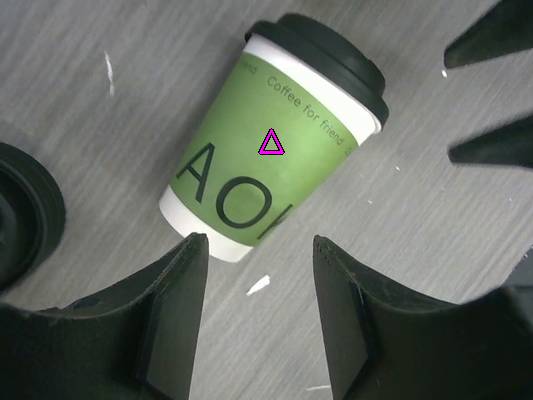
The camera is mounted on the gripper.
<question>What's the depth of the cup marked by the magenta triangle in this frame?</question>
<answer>15.4 cm.</answer>
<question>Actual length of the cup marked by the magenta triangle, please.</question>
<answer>12.4 cm.</answer>
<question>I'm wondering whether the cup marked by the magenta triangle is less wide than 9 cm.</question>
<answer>Yes.</answer>
